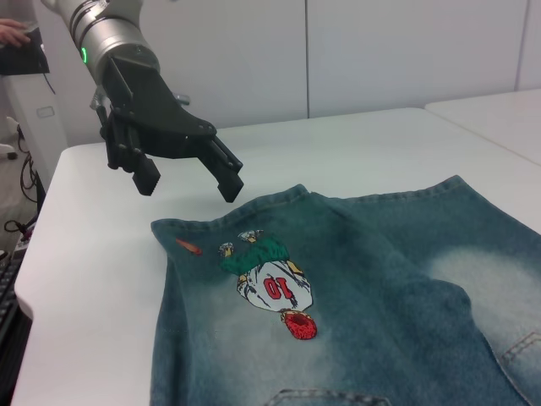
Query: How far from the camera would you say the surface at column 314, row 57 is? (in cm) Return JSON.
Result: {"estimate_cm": 80.6}
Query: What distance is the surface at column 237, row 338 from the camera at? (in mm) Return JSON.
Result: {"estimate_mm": 371}
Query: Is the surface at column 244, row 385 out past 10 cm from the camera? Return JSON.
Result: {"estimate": true}
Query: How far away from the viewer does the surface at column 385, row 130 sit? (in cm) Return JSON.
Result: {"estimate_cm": 77.9}
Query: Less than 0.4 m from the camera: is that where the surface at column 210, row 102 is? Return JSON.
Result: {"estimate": false}
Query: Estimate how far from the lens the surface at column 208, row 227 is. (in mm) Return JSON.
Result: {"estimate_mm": 521}
